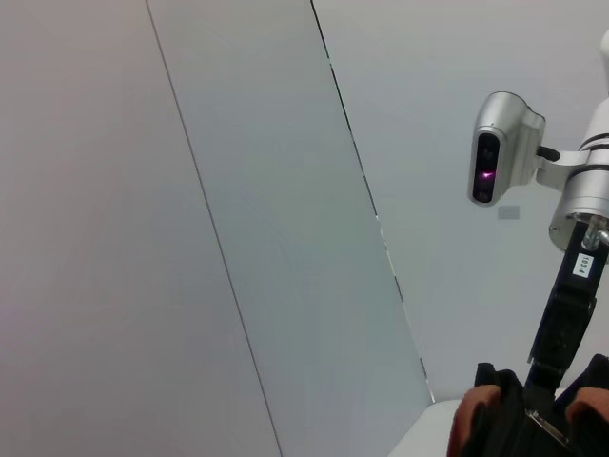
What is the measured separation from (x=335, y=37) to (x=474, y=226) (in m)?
0.38

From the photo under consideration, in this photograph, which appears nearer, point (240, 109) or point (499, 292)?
point (240, 109)

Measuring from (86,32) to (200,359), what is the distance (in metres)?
0.32

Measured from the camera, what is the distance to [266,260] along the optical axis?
674 mm

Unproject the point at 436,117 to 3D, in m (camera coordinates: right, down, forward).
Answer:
(0.210, -0.173, 0.887)

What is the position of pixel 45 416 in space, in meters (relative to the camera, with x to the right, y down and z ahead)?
(-0.178, 0.131, 0.413)

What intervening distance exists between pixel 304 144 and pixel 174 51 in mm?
246

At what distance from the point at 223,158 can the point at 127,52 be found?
0.15m

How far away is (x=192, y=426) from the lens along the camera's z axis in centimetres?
51.9

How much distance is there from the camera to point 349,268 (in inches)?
32.89

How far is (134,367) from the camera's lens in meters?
0.48

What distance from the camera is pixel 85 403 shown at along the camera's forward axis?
44.0cm

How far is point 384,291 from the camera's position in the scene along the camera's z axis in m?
0.91

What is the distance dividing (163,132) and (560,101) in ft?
1.80

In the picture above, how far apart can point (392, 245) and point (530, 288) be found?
21.6 cm

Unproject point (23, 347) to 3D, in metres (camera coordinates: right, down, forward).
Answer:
(-0.194, 0.082, 0.413)

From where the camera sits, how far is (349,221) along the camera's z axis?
0.87 meters

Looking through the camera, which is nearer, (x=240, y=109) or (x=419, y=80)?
(x=240, y=109)

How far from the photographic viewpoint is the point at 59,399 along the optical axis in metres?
0.42

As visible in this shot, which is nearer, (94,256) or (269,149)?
(94,256)

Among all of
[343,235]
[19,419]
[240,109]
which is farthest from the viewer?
[343,235]

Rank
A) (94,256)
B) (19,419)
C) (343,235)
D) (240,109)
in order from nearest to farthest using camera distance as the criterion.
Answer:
(19,419)
(94,256)
(240,109)
(343,235)

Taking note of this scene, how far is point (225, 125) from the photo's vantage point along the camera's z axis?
677 millimetres
